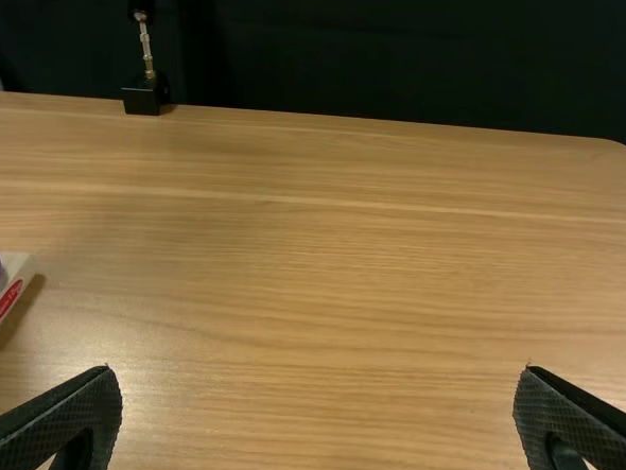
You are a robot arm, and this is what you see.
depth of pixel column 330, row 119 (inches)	23
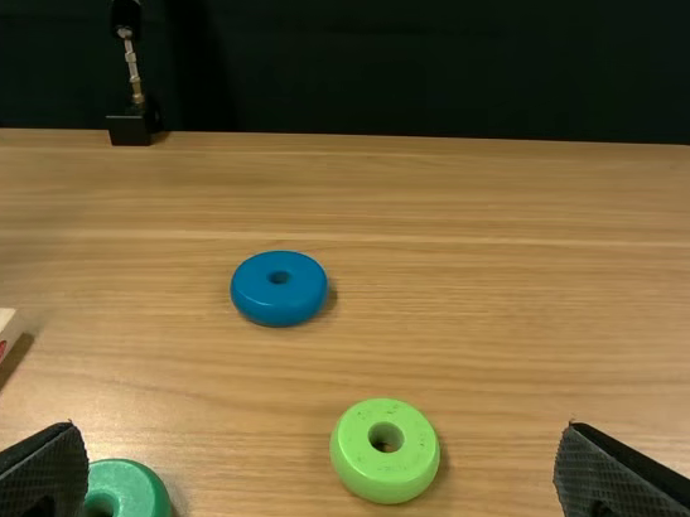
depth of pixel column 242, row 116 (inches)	29
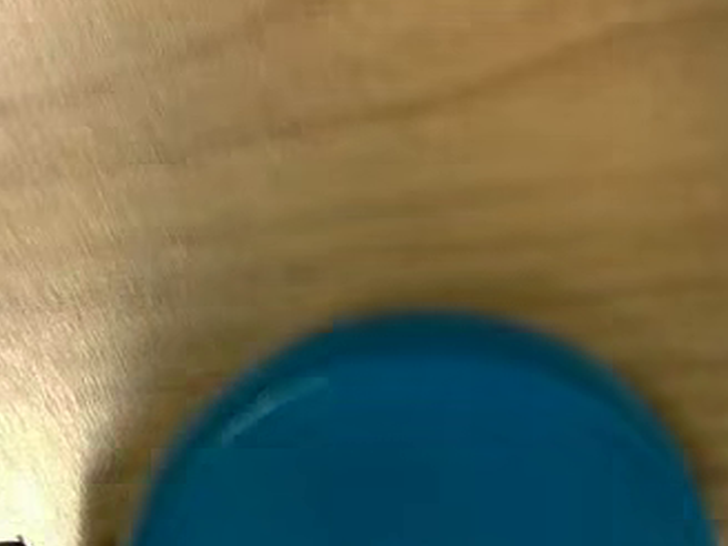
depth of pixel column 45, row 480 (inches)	4
